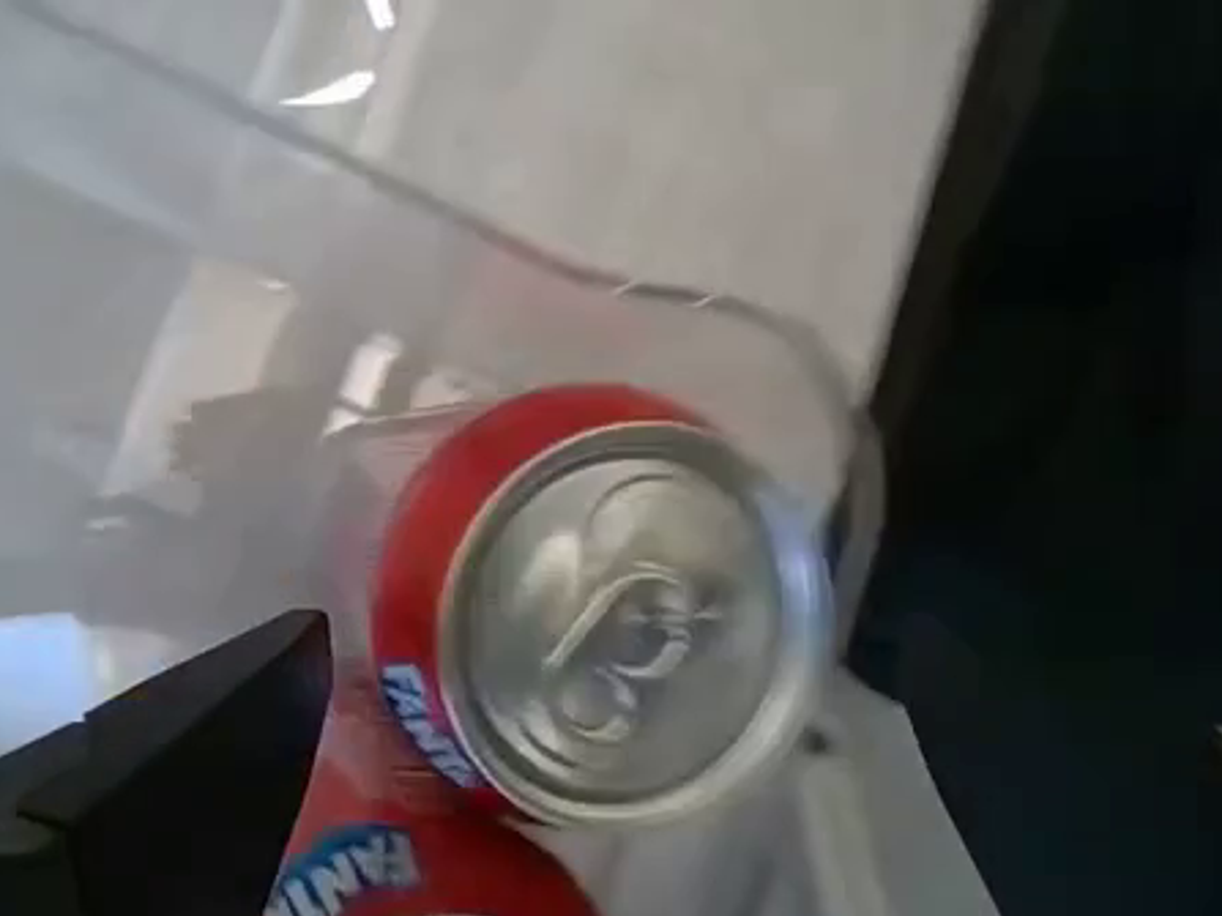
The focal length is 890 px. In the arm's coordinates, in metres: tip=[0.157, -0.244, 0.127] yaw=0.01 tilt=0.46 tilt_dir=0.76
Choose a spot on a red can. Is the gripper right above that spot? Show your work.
Red can: pixel (597, 616)
Where the gripper would land: (586, 633)
Gap right in the image ≈ 0.001 m
Gap up in the image ≈ 0.003 m
Image right, in the arm's axes = (cos(yaw), sin(yaw)) = (cos(0.01), sin(0.01)) = (1.000, 0.010)
Image up, in the arm's axes = (-sin(yaw), cos(yaw)) = (-0.010, 1.000)
Move = gap right × image right + gap up × image up = 0.001 × (1.000, 0.010) + 0.003 × (-0.010, 1.000) = (0.001, 0.003) m
New position = tip + move = (0.157, -0.244) + (0.001, 0.003) = (0.158, -0.241) m
Length of the move = √(0.001² + 0.003²) = 0.003 m
Lined up (within 0.02 m)? 0.003 < 0.02, so yes
